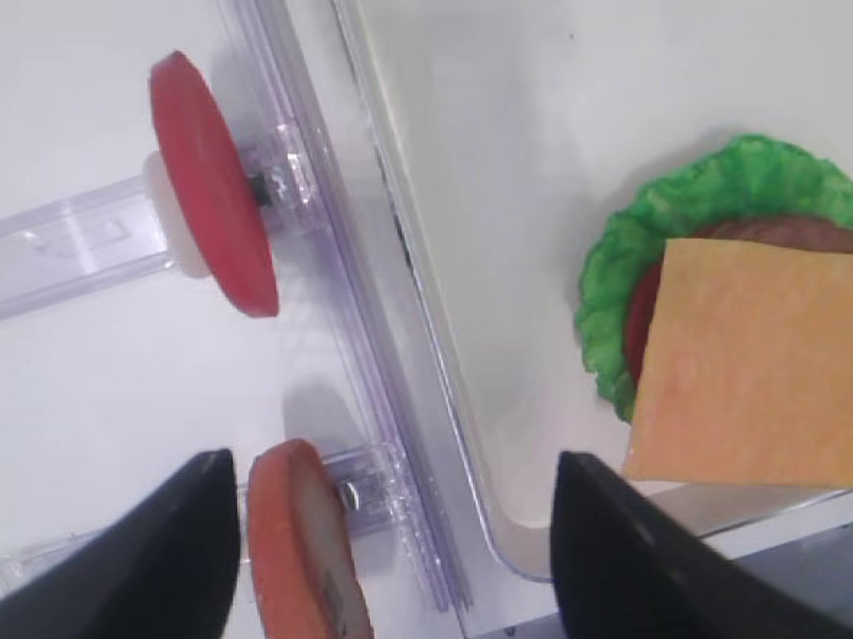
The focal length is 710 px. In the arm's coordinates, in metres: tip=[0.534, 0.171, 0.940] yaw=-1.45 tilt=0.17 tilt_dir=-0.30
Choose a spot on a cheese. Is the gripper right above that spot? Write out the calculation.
Cheese: at (745, 389)
Spot straight below the gripper: (363, 299)
Gap right in the image ≈ 0.130 m
Gap up in the image ≈ -0.026 m
Image right, in the arm's axes = (cos(yaw), sin(yaw)) = (cos(-1.45), sin(-1.45)) = (0.121, -0.993)
Image up, in the arm's axes = (-sin(yaw), cos(yaw)) = (0.993, 0.121)
Move = gap right × image right + gap up × image up = 0.130 × (0.121, -0.993) + (-0.026) × (0.993, 0.121) = (-0.010, -0.132) m
Goal = tip + move = (0.534, 0.171) + (-0.010, -0.132) = (0.524, 0.039) m
Length of the move = √((-0.010)² + (-0.132)²) = 0.132 m
Lined up (within 0.02 m)? 0.132 ≥ 0.02, so no
